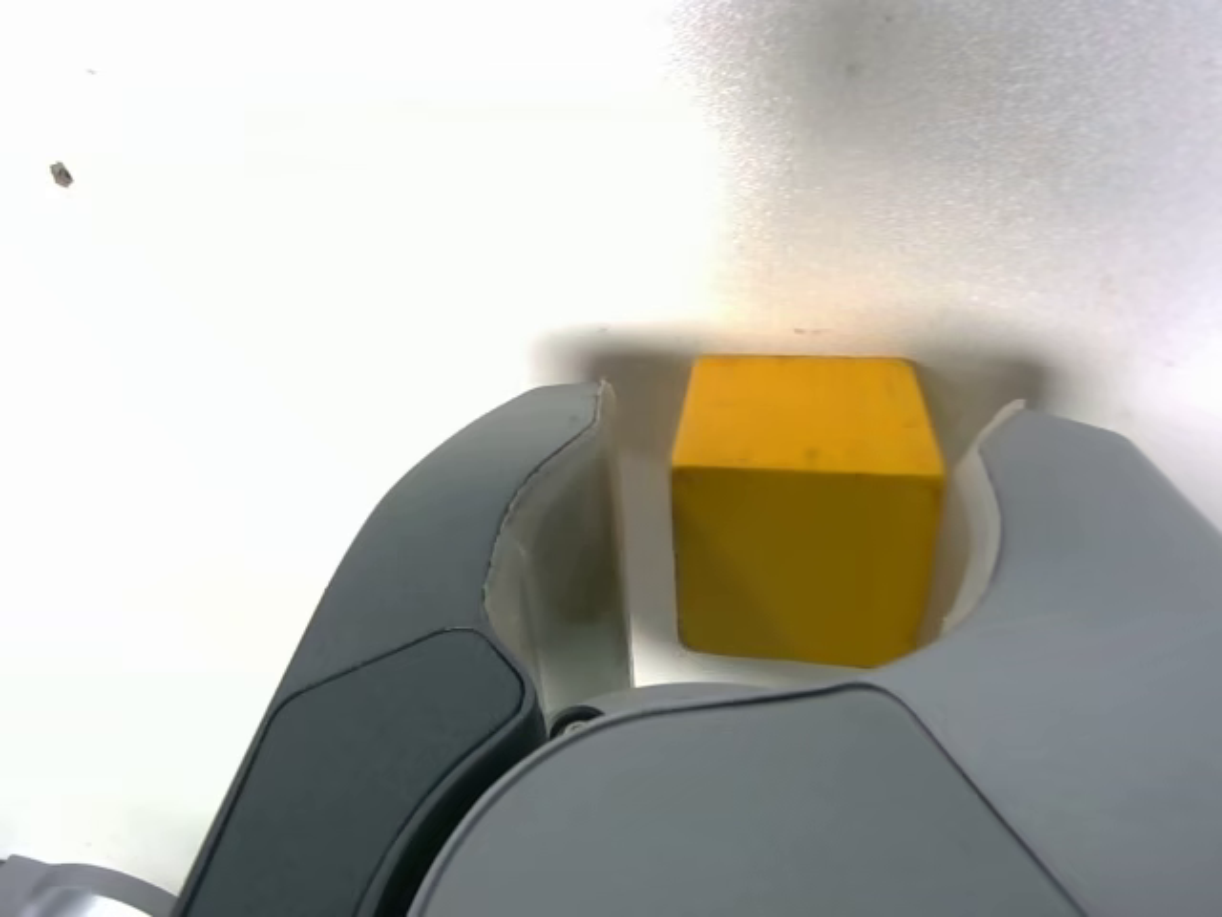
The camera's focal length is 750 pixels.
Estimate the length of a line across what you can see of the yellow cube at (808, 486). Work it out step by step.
True span ≈ 5.4 cm
Edges: (804, 660), (812, 357)
Span in pixels = √((812 − 804)² + (660 − 357)²) = 303 px
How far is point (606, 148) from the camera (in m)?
0.128
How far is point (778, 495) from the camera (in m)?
0.111
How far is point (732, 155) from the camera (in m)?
0.124
